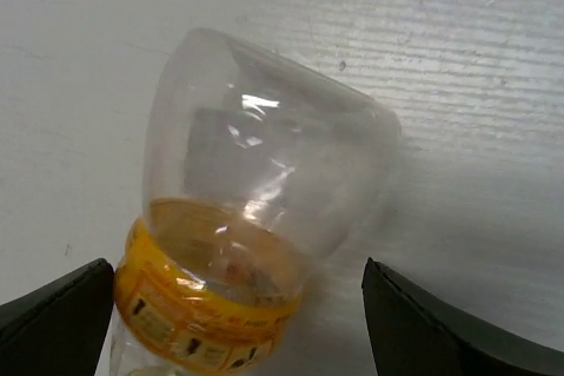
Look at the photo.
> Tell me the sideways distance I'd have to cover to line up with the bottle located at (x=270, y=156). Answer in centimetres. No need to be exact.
1 cm to the right
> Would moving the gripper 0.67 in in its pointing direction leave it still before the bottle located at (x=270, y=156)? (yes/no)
Yes
